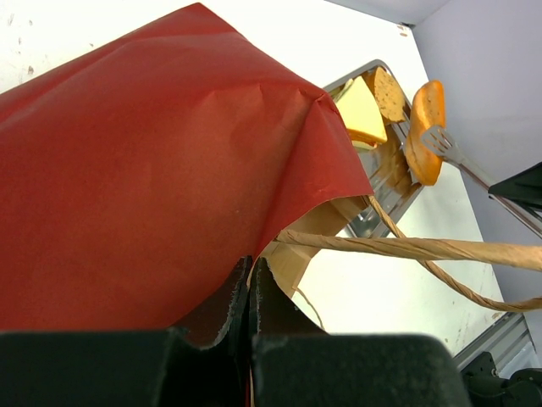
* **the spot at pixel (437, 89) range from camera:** 588 millimetres
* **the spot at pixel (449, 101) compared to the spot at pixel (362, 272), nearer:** The spot at pixel (362, 272)
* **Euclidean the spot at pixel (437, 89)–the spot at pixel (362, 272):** 359 millimetres
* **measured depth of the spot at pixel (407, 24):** 816 millimetres
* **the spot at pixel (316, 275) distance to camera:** 447 millimetres
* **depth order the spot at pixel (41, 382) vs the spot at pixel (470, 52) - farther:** The spot at pixel (470, 52)
